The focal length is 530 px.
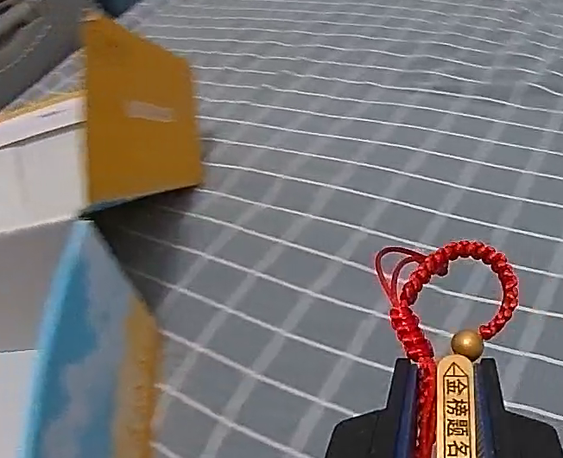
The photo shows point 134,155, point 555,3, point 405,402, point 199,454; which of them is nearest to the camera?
point 405,402

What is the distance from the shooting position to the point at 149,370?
0.349m

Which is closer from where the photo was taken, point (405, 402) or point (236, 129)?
point (405, 402)

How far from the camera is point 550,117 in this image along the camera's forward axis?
0.475 m

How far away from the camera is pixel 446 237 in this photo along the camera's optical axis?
391 mm

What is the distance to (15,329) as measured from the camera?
15.34 inches

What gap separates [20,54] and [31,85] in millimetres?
65

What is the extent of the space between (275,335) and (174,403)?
0.278ft

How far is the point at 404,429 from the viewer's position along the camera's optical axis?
3.51 inches

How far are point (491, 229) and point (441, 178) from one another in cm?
7.7

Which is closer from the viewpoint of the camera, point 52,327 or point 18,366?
point 52,327

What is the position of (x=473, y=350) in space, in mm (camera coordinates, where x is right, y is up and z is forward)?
(43, -28, 113)

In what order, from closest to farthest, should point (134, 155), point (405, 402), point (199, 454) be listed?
1. point (405, 402)
2. point (199, 454)
3. point (134, 155)

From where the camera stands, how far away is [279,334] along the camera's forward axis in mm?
360

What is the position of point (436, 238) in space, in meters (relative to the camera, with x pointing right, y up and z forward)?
(0.118, -0.007, 0.392)

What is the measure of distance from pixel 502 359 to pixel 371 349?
84 millimetres

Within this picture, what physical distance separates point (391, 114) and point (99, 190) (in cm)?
32.7

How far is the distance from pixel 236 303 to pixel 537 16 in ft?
1.895

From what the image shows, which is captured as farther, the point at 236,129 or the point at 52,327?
the point at 236,129

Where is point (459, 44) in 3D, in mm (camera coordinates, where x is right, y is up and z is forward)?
(216, 238, 622)

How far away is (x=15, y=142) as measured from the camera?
0.557 meters

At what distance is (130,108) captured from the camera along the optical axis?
14.56 inches

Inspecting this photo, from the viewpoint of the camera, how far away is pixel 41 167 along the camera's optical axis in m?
0.555
